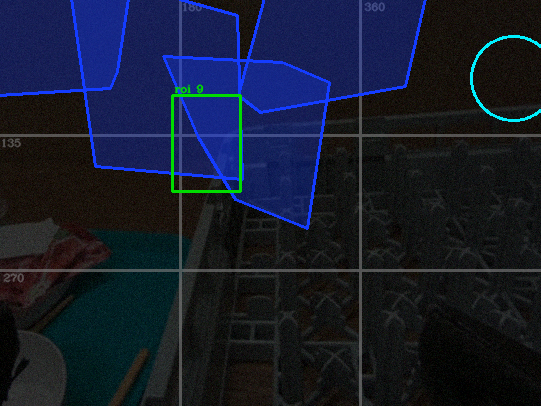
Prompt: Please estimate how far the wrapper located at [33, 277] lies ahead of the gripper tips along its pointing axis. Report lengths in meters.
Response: About 0.218 m

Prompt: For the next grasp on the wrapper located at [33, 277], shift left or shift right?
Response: Left

